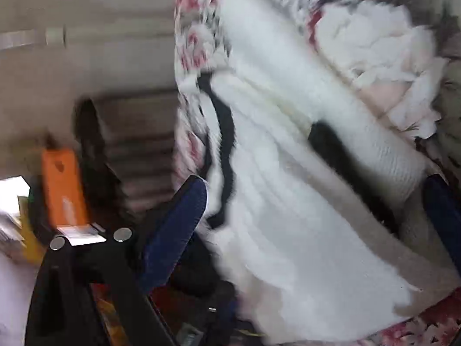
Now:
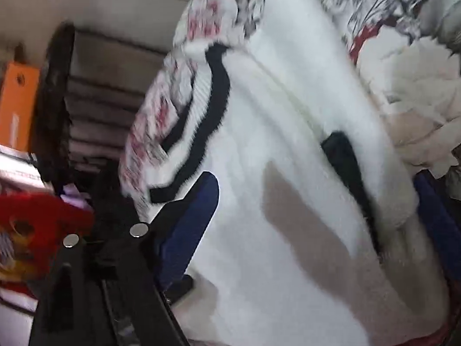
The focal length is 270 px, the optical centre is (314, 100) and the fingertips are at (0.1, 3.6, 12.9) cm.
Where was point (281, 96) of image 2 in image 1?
[263, 103]
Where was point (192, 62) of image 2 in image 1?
[194, 94]
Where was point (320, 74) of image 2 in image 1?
[290, 70]
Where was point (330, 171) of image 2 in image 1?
[322, 161]
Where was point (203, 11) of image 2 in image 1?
[186, 45]
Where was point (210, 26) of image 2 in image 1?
[198, 56]
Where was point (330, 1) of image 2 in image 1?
out of view
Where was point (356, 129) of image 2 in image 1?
[336, 112]
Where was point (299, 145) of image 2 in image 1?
[291, 144]
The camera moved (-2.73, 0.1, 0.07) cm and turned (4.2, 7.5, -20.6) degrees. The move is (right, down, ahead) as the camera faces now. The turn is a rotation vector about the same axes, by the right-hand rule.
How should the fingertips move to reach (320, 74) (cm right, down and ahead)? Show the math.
Same point in image 1: (290, 70)
Lens distortion: small
Corrected for the turn = (290, 70) rotated by (-4.2, -7.5, 20.6) degrees = (264, 76)
Shift in x = 264 - 320 = -56 px
Pixels from centre = 264 - 314 = -50 px
Depth = (focal length × move right - pixels from centre × move ahead) / shift = (270 × (-2.73) - (-50) × 0.07) / (-56) = (-737.1 - (-3.5)) / (-56) = -733.6 / (-56) = 13.1 cm
Right of the camera = (x - centre x) × depth / focal length = (320 - 314) × 13.1 / 270 = 0.3 cm
Down from the camera = (y - centre y) × depth / focal length = (74 - 100) × 13.1 / 270 = -1.3 cm
Offset = (right, down, depth) - fingertips = (0.3, -1.3, 13.1) - (0.1, 3.6, 12.9) = (0.2, -4.9, 0.2) cm
Would the fingertips close on that exact spot? no
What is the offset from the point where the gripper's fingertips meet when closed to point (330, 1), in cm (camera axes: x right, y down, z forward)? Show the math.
Same point in image 1: out of view, so can't triangulate
Depth by eye ≈ 13.6 cm
Right of the camera ≈ 0.8 cm
Down from the camera ≈ -5.3 cm
Offset = (right, down, depth) - fingertips = (0.8, -5.3, 13.6) - (0.1, 3.6, 12.9) = (0.7, -8.9, 0.7) cm
Would the fingertips close on that exact spot? no
